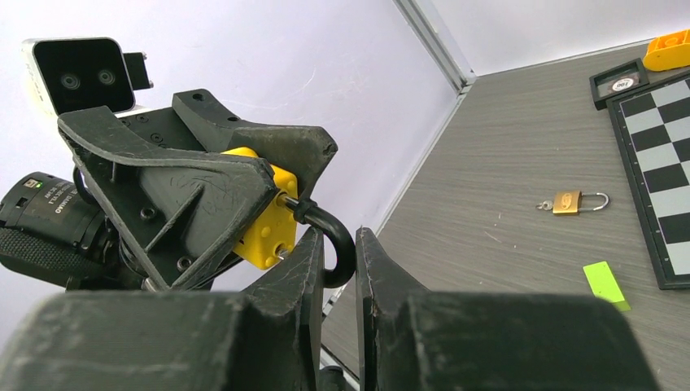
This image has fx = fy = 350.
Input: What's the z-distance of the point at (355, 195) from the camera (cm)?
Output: 80.3 centimetres.
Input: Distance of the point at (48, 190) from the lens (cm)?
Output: It's 22.3 centimetres away.
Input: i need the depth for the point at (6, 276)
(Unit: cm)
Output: I'd estimate 48.2 centimetres.
